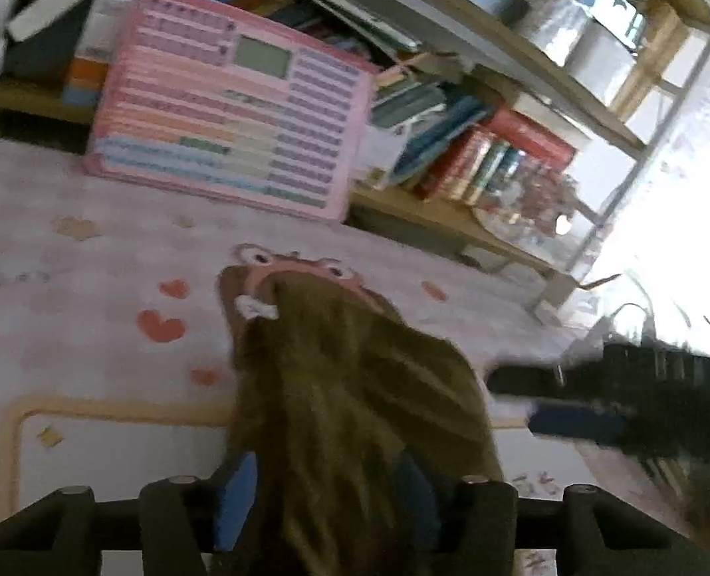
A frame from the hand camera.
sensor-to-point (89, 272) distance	0.327 m
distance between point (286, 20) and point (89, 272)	0.394 m
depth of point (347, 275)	0.519 m
